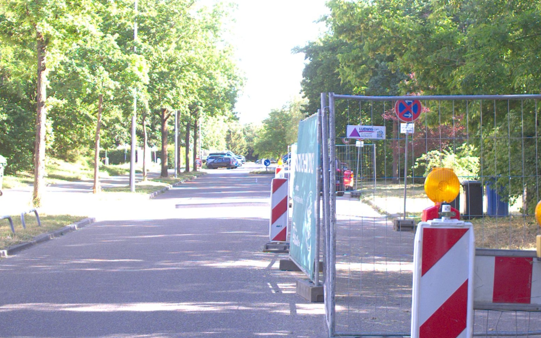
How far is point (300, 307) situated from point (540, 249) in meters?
6.96

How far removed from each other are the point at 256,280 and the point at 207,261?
9.14 feet

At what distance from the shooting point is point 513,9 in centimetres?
1797

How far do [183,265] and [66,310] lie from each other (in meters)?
4.82

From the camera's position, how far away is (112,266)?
17.0 metres

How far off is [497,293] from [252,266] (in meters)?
10.5

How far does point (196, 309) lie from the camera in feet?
39.4

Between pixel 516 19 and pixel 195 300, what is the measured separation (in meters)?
7.05

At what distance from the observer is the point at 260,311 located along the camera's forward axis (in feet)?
38.8

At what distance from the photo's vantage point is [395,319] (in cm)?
1144

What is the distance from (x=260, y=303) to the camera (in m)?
12.4

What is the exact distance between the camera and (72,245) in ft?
70.7

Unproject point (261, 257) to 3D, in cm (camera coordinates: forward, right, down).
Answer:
(1805, -13, 132)

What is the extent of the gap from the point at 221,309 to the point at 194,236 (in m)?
11.0

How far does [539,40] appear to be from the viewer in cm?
1505

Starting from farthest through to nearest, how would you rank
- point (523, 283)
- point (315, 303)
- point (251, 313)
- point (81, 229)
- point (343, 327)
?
point (81, 229) → point (315, 303) → point (251, 313) → point (343, 327) → point (523, 283)

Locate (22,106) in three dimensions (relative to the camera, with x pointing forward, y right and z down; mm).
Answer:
(65909, -13638, -3401)

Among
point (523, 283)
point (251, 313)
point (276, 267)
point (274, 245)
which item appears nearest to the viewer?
point (523, 283)

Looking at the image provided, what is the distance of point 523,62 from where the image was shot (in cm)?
1545

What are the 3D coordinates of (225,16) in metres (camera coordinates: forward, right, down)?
(77.38, -2.93, -9.77)

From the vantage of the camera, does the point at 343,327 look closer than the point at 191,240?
Yes

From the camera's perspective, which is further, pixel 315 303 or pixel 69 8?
pixel 69 8

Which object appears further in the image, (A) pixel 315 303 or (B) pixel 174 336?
(A) pixel 315 303
